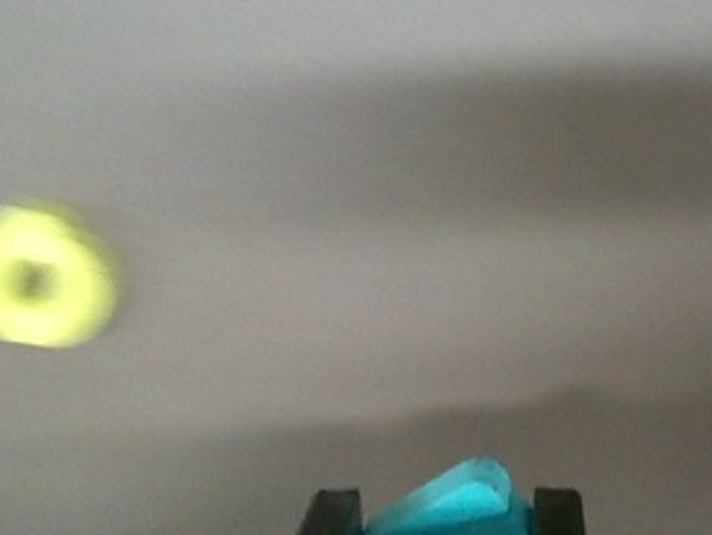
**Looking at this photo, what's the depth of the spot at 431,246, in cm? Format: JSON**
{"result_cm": 20.1}

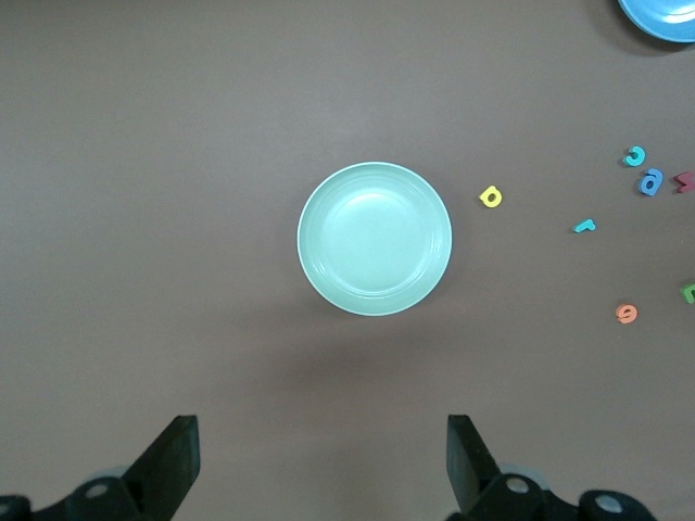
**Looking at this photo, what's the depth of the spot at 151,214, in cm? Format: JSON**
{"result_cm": 55.2}

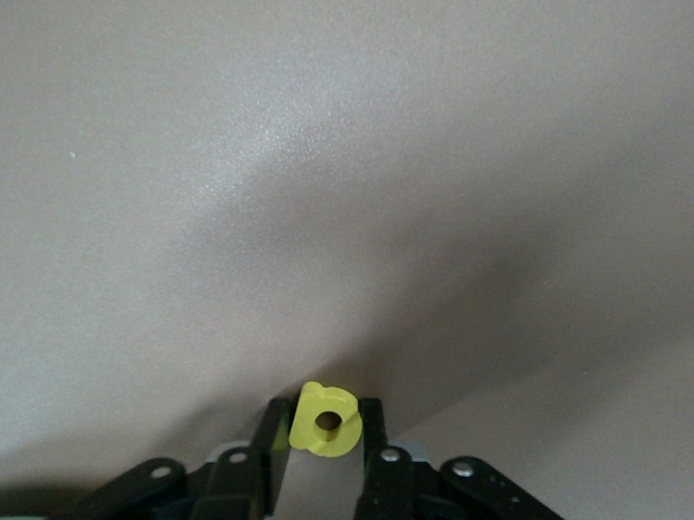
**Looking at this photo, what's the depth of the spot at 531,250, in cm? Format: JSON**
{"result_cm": 14.6}

